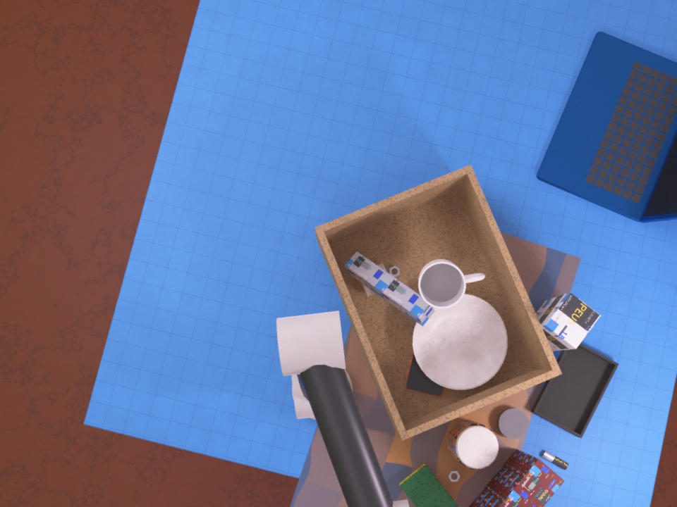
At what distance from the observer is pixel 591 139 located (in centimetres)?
186.3

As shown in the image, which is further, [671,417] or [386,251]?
[671,417]

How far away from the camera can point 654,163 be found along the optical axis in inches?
73.05

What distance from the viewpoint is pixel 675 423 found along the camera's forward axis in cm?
264.4

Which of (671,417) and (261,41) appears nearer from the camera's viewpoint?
(261,41)

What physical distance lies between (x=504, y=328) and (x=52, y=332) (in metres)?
1.432

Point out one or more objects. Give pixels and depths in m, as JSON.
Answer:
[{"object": "box", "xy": [389, 288], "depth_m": 1.727}, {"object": "battery", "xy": [555, 460], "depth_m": 1.785}]

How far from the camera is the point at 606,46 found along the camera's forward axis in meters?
1.886

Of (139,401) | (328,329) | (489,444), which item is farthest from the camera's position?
(139,401)

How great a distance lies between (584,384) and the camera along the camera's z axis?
1.812 metres

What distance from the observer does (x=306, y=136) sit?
6.161 ft

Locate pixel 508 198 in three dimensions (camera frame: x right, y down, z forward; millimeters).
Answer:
(331, -108, 1861)

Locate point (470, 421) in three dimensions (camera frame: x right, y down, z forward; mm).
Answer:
(245, 313, 1774)

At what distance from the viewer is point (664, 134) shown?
1862mm

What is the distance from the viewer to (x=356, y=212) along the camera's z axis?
168.6 cm

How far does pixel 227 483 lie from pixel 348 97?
4.080ft

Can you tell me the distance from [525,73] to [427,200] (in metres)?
0.331

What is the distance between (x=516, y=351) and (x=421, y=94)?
21.18 inches
